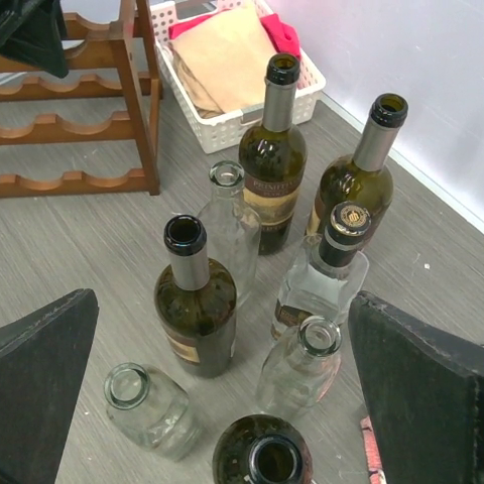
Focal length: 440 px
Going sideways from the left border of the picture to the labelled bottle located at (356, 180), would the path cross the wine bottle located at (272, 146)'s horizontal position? Yes.
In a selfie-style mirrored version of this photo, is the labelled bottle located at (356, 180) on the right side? No.
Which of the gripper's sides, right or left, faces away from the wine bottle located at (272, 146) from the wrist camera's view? Left.
